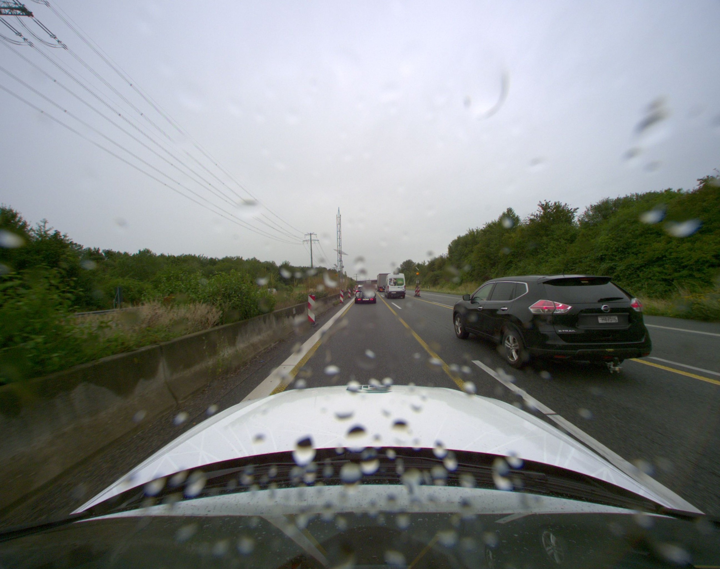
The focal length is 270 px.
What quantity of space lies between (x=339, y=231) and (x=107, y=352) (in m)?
36.6

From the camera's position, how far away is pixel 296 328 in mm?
9182

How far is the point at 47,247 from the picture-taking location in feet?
66.5

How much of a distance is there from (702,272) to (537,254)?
16.3 metres

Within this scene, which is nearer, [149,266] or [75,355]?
[75,355]

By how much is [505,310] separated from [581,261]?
23.6 m

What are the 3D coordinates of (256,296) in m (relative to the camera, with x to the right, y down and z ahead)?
(-2.72, 0.35, 6.76)

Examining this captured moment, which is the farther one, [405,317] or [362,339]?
[405,317]

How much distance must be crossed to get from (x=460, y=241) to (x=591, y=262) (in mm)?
39292

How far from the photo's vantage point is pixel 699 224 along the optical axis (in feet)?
47.5

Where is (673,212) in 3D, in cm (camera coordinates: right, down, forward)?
(1811, -405, 1582)

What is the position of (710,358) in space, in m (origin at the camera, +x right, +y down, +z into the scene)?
(6.54, 1.41, 5.10)

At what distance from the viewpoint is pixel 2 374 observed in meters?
2.09

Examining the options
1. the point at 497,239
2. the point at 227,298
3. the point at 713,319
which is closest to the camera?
the point at 227,298

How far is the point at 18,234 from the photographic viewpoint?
19.6 meters

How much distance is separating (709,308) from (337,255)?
33.1 metres

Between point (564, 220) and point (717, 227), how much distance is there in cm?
1604

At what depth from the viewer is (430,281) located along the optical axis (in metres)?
68.7

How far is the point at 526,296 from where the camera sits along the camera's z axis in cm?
458

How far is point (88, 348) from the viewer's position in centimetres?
268

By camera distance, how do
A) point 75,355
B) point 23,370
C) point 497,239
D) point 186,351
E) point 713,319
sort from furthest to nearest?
1. point 497,239
2. point 713,319
3. point 186,351
4. point 75,355
5. point 23,370

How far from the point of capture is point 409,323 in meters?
10.5
